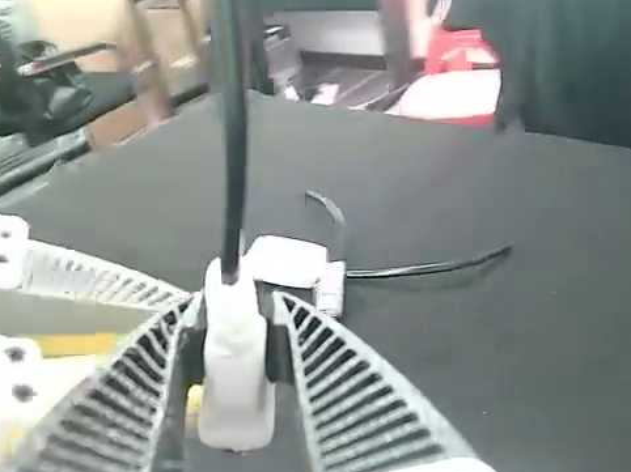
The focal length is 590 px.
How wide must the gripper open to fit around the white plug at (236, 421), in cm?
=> 1.2 cm
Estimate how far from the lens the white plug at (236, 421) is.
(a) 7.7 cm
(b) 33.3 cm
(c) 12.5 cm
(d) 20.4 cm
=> (c)
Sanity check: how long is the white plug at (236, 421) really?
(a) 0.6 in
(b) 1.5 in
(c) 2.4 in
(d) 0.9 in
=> (b)
